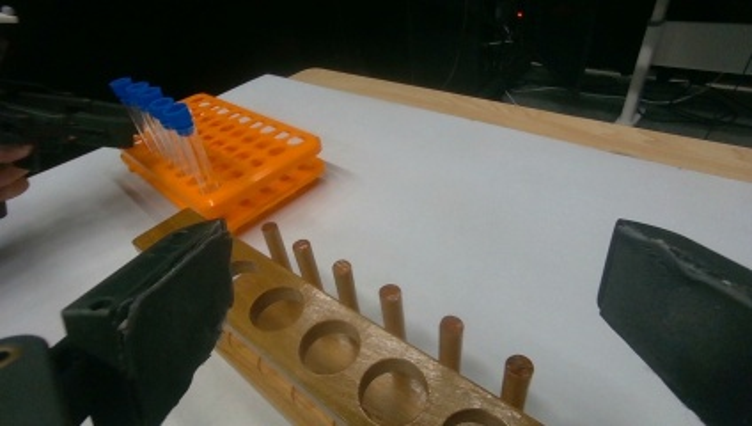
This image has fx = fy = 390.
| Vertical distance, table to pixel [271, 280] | 8.5 centimetres. |
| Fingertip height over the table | 13.4 centimetres. |
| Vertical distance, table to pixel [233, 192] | 4.6 centimetres. |
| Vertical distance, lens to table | 21.0 centimetres. |
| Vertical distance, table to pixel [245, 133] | 4.6 centimetres. |
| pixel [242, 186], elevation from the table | 4.6 centimetres. |
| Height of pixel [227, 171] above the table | 4.5 centimetres. |
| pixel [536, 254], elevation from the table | 0.0 centimetres. |
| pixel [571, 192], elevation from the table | 0.0 centimetres. |
